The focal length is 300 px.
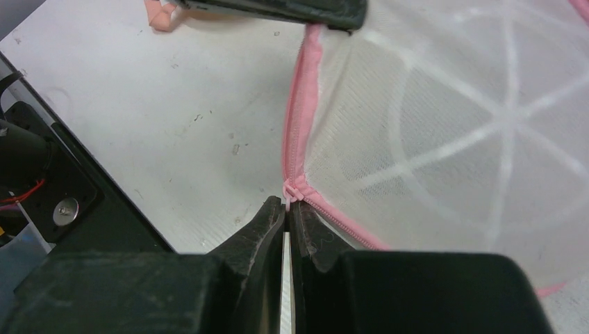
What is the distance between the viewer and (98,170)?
0.328 meters

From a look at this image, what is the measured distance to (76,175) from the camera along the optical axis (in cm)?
32.1

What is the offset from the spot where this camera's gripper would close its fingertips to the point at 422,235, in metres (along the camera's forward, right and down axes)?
(0.069, 0.098, 0.032)

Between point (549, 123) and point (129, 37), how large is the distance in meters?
0.461

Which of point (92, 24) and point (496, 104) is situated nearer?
point (496, 104)

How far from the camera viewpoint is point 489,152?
23.5 centimetres

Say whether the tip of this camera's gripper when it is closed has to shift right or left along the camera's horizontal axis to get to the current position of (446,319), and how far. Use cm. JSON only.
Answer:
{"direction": "right", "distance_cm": 1.8}

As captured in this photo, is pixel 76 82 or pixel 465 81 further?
pixel 76 82

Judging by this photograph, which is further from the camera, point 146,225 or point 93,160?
point 93,160

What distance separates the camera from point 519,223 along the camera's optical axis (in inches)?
8.47

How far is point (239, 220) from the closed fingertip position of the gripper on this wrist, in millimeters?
138

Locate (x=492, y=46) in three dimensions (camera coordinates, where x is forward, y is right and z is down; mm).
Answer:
(248, 167, -99)

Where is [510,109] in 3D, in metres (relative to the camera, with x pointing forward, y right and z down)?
(0.234, 0.171, -0.045)

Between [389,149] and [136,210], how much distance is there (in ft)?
0.815

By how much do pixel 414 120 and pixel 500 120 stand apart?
6.5 cm

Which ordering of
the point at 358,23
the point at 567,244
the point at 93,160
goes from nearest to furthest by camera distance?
the point at 358,23 < the point at 567,244 < the point at 93,160

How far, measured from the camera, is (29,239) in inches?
12.38

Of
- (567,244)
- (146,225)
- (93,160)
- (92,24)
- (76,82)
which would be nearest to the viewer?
(567,244)

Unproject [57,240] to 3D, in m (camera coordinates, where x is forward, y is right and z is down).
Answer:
(0.302, -0.239, 0.075)

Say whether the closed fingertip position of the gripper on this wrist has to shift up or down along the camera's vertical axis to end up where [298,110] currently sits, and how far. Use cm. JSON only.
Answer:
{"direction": "up", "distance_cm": 4.3}

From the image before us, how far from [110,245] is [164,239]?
57mm

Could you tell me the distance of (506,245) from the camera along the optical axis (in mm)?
214

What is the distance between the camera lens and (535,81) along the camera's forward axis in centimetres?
23.3

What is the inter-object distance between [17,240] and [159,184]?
0.557ft

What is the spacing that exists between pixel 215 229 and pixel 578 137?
295 millimetres

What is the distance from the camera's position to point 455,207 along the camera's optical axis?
8.76 inches

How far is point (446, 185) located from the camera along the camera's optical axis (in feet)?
0.753
